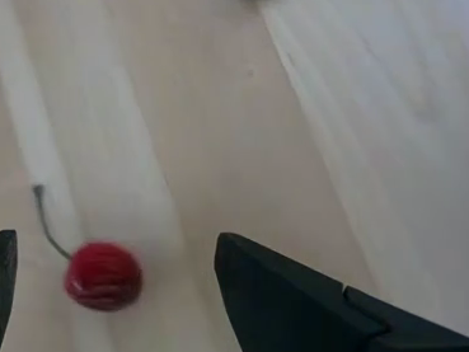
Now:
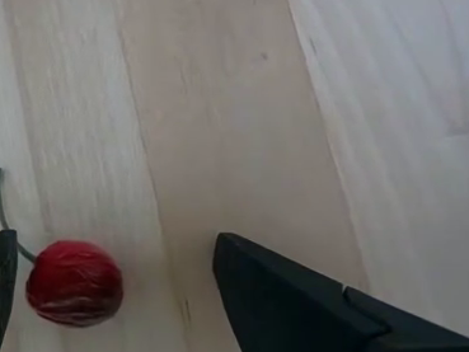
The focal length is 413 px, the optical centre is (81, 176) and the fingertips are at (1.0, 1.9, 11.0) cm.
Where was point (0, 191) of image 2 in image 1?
[42, 202]
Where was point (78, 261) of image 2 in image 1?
[102, 258]
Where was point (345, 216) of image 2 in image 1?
[340, 212]
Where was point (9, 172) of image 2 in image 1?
[48, 186]
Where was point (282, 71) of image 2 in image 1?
[267, 84]
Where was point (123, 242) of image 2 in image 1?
[146, 240]
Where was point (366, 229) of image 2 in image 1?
[362, 224]
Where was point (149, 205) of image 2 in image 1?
[167, 207]
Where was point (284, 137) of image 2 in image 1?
[276, 141]
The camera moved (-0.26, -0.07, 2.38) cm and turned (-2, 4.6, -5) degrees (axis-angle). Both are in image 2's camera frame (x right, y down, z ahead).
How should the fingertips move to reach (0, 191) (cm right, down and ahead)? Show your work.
Same point in image 1: (42, 202)
Lens distortion: small
With the camera's turn undone = (42, 202) rotated by (2, -4.6, 5) degrees = (7, 183)
Shift in y = 183 - 191 = -8 px, too small to triangulate
Depth by eye ≈ 12.1 cm
Right of the camera = (x - centre x) × depth / focal length = (0 - 81) × 12.1 / 413 = -2.4 cm
Down from the camera = (y - centre y) × depth / focal length = (191 - 176) × 12.1 / 413 = 0.4 cm
Offset = (right, down, depth) - fingertips = (-2.4, 0.4, 12.1) - (1.0, 1.9, 11.0) = (-3.4, -1.5, 1.1) cm
Would closing now pinch that exact spot? no
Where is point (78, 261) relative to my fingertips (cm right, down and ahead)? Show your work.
Same point in image 1: (102, 258)
Lens distortion: small
With the camera's turn undone = (102, 258) rotated by (2, -4.6, 5) degrees = (62, 243)
Shift in y = 243 - 261 = -18 px
Pixels from centre = 243 - 176 = 67 px
Depth = (focal length × move down - pixels from centre × move ahead) / shift = (413 × (-0.07) - 67 × 2.38) / (-18) = (-28.91 - 159.46) / (-18) = -188.37 / (-18) = 10.5 cm
Right of the camera = (x - centre x) × depth / focal length = (78 - 81) × 10.5 / 413 = -0.1 cm
Down from the camera = (y - centre y) × depth / focal length = (261 - 176) × 10.5 / 413 = 2.2 cm
Offset = (right, down, depth) - fingertips = (-0.1, 2.2, 10.5) - (1.0, 1.9, 11.0) = (-1.1, 0.3, -0.5) cm
Would closing now pinch that exact spot? yes
